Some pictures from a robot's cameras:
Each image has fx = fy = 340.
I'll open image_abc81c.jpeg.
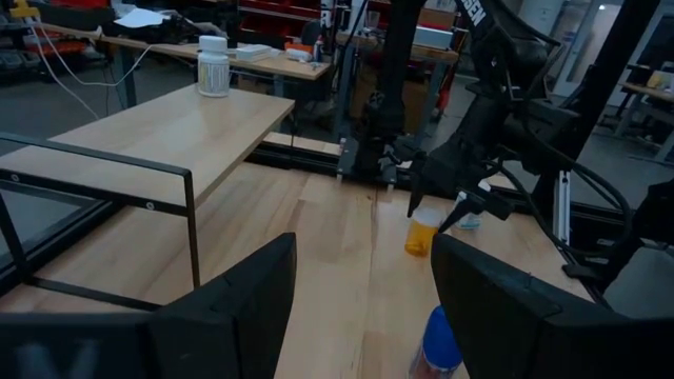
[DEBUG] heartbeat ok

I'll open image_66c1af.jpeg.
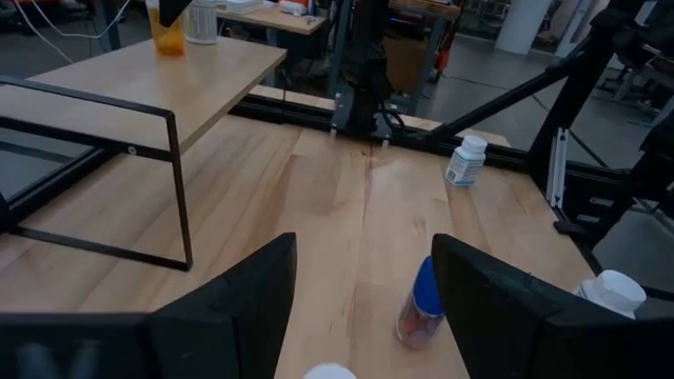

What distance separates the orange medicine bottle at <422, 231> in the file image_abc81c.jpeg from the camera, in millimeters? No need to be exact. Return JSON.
{"result_mm": 504}
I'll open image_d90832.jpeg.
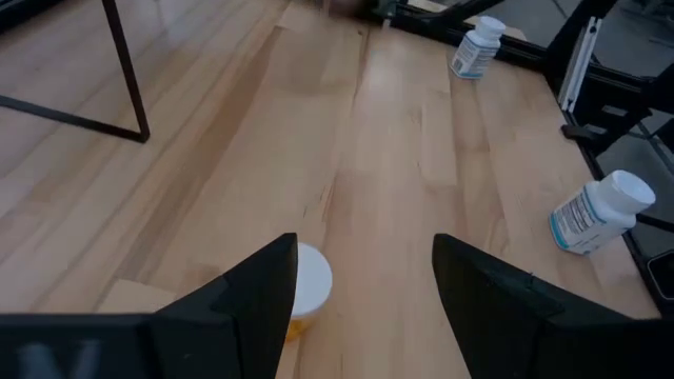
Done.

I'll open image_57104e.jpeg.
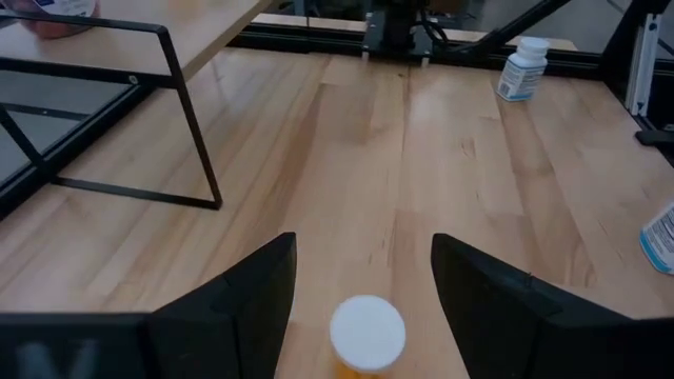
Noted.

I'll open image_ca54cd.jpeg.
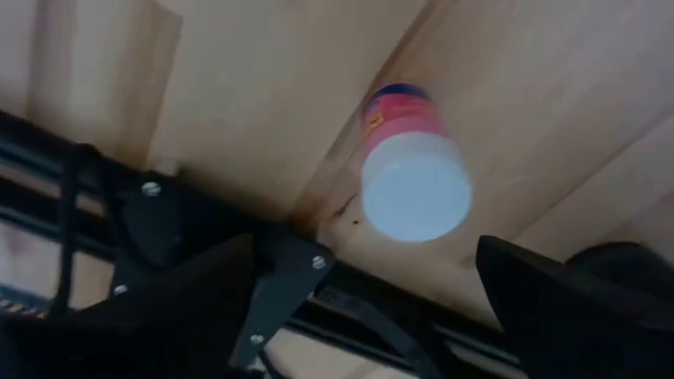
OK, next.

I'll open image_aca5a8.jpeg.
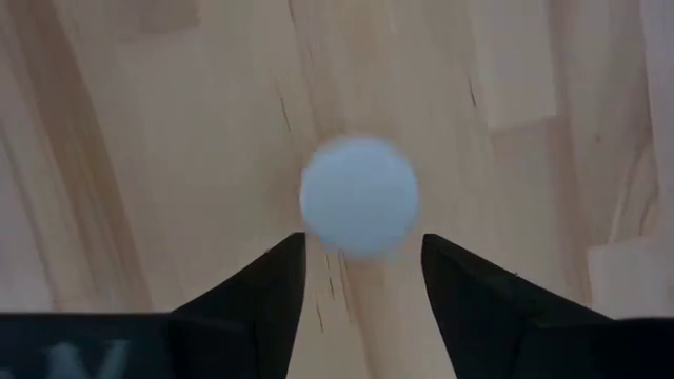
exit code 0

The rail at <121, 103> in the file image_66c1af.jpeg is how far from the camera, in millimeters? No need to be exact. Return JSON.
{"result_mm": 270}
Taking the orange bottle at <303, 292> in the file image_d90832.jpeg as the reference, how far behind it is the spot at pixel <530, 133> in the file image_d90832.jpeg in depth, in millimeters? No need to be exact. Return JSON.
{"result_mm": 293}
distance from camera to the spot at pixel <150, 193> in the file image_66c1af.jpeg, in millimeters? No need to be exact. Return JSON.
{"result_mm": 458}
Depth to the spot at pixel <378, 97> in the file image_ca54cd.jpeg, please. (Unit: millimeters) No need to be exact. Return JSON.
{"result_mm": 164}
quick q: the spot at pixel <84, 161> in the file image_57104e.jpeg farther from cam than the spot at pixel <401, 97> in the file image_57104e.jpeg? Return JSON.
{"result": false}
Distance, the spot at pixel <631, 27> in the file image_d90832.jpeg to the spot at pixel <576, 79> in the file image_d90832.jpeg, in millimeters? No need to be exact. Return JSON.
{"result_mm": 4582}
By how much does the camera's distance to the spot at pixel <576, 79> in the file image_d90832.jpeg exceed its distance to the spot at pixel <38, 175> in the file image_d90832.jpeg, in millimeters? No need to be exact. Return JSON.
{"result_mm": 285}
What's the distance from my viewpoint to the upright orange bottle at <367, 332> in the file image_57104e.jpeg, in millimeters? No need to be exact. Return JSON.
{"result_mm": 200}
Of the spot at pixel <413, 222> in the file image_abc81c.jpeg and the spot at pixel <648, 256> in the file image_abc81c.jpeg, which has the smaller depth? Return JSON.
{"result": "spot at pixel <413, 222> in the file image_abc81c.jpeg"}
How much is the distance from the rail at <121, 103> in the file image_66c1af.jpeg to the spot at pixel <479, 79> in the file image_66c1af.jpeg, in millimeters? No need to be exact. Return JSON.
{"result_mm": 4616}
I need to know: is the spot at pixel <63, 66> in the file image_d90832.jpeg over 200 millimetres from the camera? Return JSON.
{"result": true}
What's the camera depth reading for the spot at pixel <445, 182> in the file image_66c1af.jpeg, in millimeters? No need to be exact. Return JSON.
{"result_mm": 618}
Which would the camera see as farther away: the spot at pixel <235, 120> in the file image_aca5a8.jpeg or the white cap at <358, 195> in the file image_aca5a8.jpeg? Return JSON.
{"result": "spot at pixel <235, 120> in the file image_aca5a8.jpeg"}
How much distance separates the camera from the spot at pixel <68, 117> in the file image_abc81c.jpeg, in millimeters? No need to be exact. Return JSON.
{"result_mm": 2856}
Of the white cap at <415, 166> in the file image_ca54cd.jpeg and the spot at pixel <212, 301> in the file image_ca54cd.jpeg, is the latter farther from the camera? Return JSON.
{"result": false}
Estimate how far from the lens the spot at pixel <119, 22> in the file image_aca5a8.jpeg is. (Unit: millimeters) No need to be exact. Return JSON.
{"result_mm": 172}
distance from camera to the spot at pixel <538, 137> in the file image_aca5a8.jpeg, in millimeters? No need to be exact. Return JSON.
{"result_mm": 188}
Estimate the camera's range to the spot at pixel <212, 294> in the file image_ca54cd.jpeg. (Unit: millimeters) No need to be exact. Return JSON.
{"result_mm": 78}
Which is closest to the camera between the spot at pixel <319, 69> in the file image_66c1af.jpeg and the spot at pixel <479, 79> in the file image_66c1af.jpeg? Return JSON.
{"result": "spot at pixel <319, 69> in the file image_66c1af.jpeg"}
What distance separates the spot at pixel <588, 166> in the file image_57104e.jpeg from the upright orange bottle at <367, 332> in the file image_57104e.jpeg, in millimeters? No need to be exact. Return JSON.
{"result_mm": 385}
